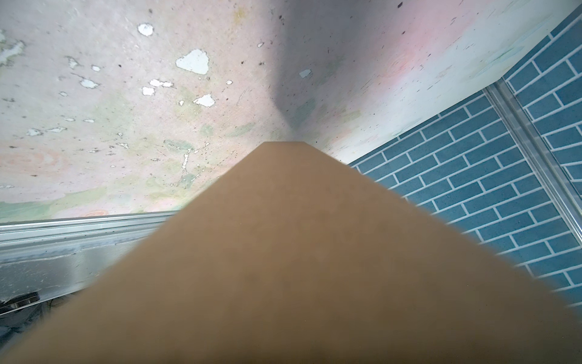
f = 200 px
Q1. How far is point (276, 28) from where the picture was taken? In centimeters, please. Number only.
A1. 14.0

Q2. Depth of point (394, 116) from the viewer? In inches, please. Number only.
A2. 17.2

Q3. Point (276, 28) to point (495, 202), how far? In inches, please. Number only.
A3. 31.1

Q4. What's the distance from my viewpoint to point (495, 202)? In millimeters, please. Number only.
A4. 600

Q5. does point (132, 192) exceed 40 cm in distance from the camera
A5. no

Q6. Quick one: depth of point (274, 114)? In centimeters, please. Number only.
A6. 23.5

